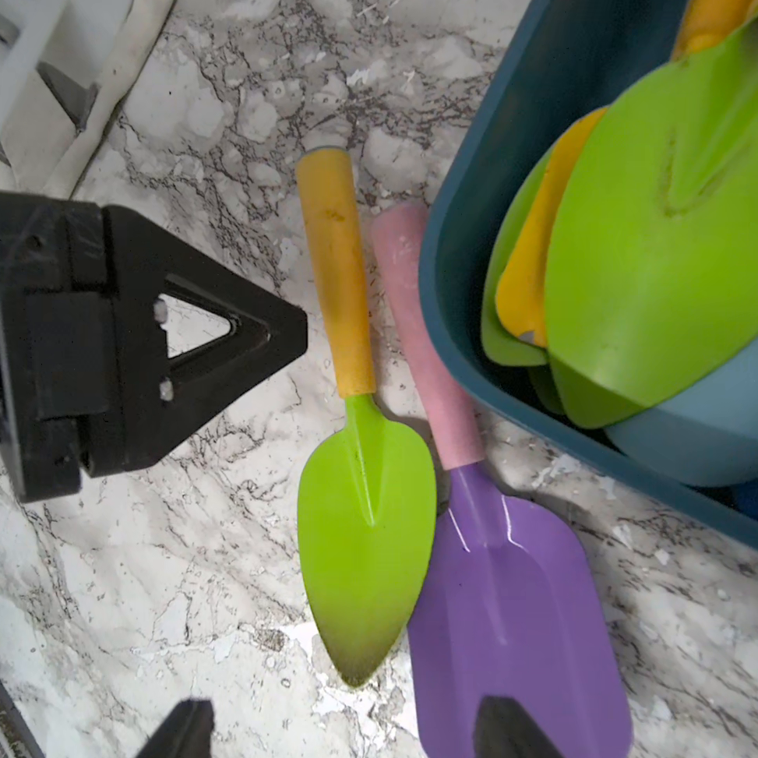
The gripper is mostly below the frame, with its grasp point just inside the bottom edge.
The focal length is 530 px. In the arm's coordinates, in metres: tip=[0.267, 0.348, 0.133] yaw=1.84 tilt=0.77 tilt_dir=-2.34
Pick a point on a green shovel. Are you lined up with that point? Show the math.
Green shovel: at (364, 530)
Spot straight below the gripper: (470, 634)
Offset right in the image ≈ -0.045 m
Offset up in the image ≈ 0.037 m
Image right, in the arm's axes = (cos(yaw), sin(yaw)) = (cos(1.84), sin(1.84)) = (-0.266, 0.964)
Image up, in the arm's axes = (-sin(yaw), cos(yaw)) = (-0.964, -0.266)
Move = offset right × image right + offset up × image up = -0.045 × (-0.266, 0.964) + 0.037 × (-0.964, -0.266) = (-0.024, -0.053) m
Target = tip + move = (0.267, 0.348) + (-0.024, -0.053) = (0.243, 0.295) m
Distance to move = √((-0.024)² + (-0.053)²) = 0.058 m
Lined up (within 0.02 m)? 0.058 ≥ 0.02, so no
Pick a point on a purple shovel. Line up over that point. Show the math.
Purple shovel: at (508, 614)
Spot straight below the gripper: (470, 634)
Offset right in the image ≈ 0.015 m
Offset up in the image ≈ 0.008 m
Image right, in the arm's axes = (cos(yaw), sin(yaw)) = (cos(1.84), sin(1.84)) = (-0.266, 0.964)
Image up, in the arm's axes = (-sin(yaw), cos(yaw)) = (-0.964, -0.266)
Move = offset right × image right + offset up × image up = 0.015 × (-0.266, 0.964) + 0.008 × (-0.964, -0.266) = (-0.012, 0.012) m
Target = tip + move = (0.267, 0.348) + (-0.012, 0.012) = (0.255, 0.360) m
Distance to move = √((-0.012)² + 0.012²) = 0.017 m
Lined up before the move (within 0.02 m)? 0.017 < 0.02, so yes
